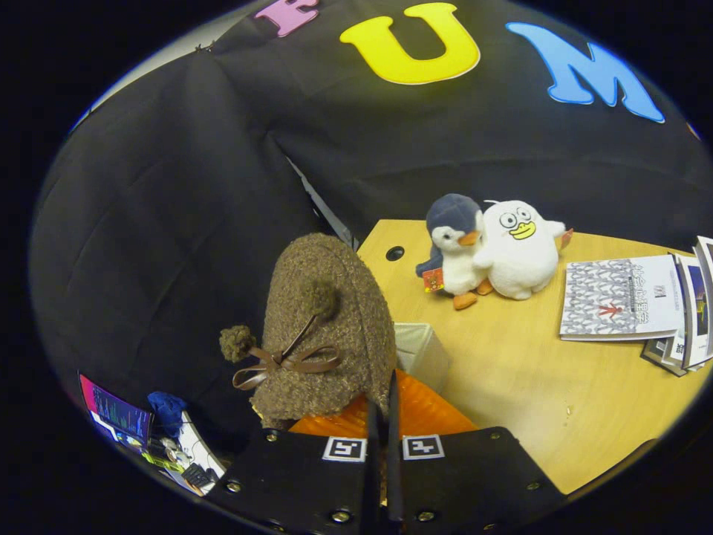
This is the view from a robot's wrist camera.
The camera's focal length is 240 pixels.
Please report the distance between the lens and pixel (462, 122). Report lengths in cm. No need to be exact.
44 cm
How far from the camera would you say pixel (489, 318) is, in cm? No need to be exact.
40 cm
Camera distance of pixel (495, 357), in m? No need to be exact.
0.35 m
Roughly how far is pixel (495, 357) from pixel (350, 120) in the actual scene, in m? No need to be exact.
0.77 m
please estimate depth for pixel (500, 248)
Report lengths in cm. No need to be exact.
34 cm
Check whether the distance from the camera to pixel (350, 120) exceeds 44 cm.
Yes
